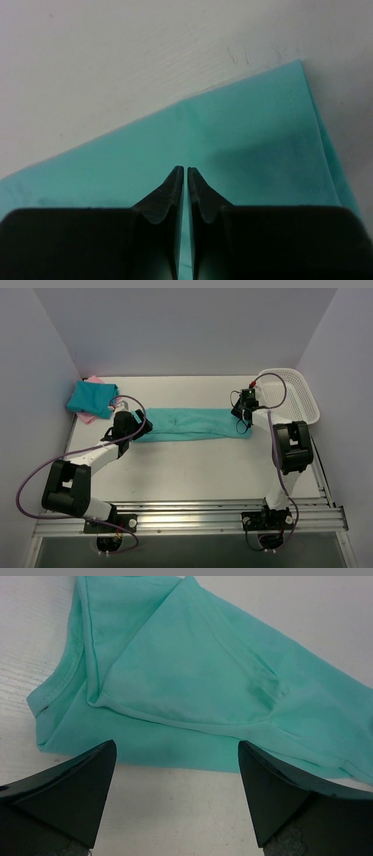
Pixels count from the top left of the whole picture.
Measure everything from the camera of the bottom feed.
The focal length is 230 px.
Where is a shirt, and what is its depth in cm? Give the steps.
Location: (175, 675)
Opposite edges: (197, 768), (212, 593)
Size in the image = sqrt((212 - 197)^2 + (768 - 593)^2) = 176 px
Actual size: about 19.2 cm
Distance from the camera = focal length * actual size / size in the image = 230 * 19.2 / 176 = 25.1 cm
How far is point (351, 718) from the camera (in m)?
0.38
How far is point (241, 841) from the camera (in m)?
0.28
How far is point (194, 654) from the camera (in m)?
0.24
